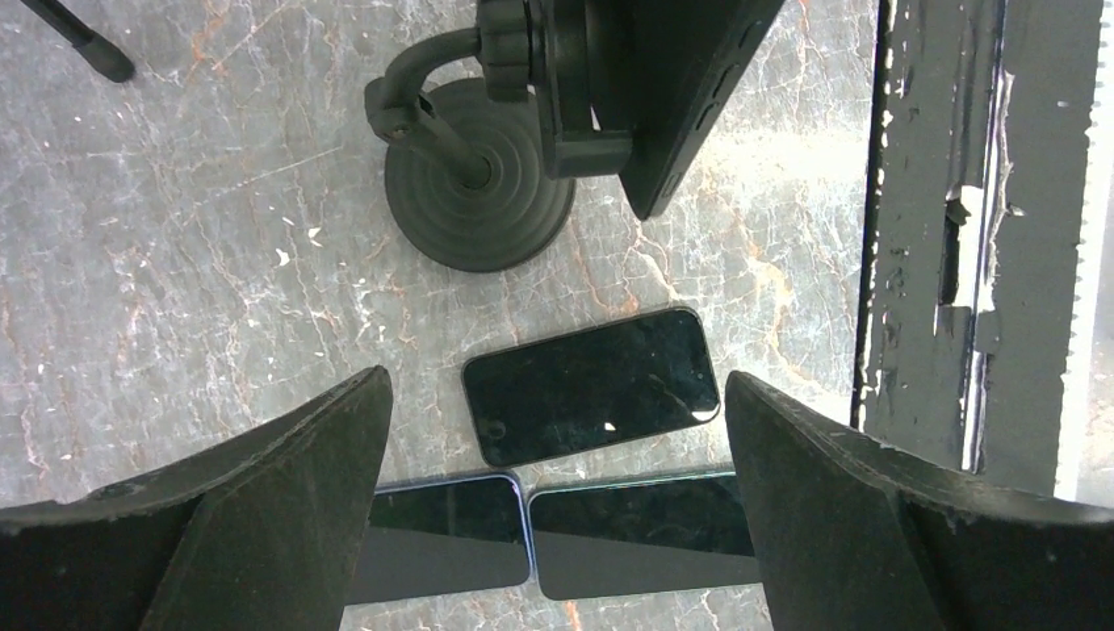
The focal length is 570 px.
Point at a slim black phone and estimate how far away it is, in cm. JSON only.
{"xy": [447, 526], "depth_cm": 35.0}
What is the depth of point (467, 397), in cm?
34.6
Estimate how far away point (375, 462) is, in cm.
13.8
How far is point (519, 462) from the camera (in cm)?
34.5
